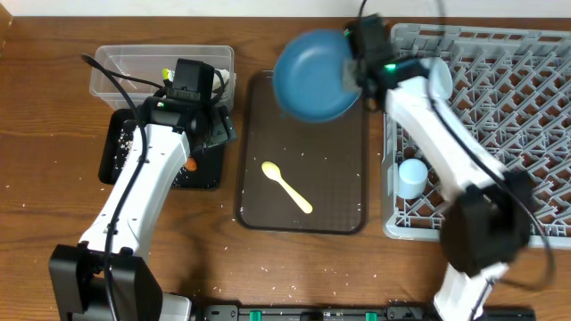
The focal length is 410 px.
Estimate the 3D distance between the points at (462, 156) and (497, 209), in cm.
8.9
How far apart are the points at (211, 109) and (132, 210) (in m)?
0.315
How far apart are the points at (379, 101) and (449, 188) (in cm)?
17.6
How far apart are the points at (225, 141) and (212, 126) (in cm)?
3.5
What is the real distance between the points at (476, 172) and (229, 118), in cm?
43.6
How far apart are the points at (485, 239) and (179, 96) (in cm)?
45.0
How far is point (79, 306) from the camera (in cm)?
42.9
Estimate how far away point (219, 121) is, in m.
0.727
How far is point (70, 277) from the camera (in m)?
0.412
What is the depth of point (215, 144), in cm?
72.8
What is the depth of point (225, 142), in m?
0.733
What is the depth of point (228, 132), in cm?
74.8
